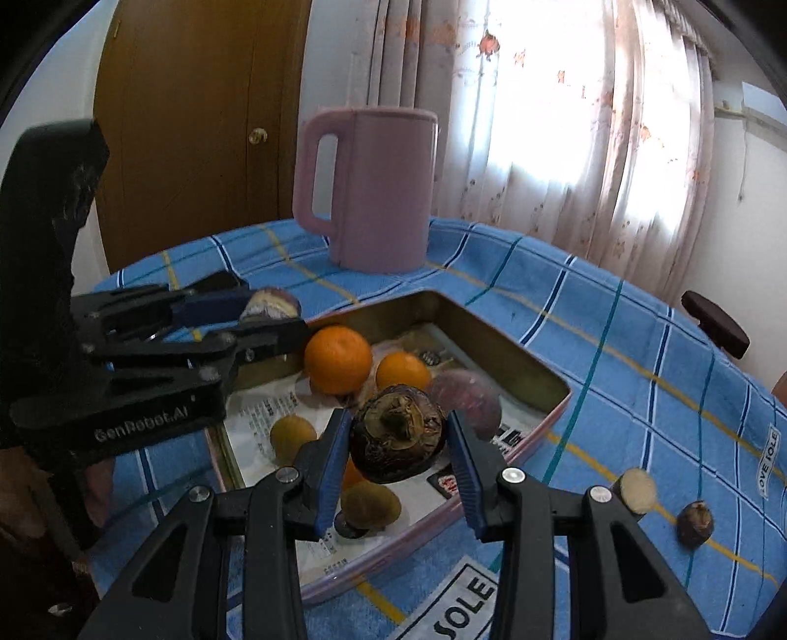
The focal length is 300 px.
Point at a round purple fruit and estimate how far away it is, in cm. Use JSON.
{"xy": [468, 397], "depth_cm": 15.6}
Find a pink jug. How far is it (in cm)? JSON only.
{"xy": [377, 190], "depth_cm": 32.6}
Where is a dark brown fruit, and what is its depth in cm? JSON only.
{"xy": [399, 433], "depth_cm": 10.4}
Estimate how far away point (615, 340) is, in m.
0.276
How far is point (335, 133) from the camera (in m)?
0.287
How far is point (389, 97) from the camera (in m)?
0.685
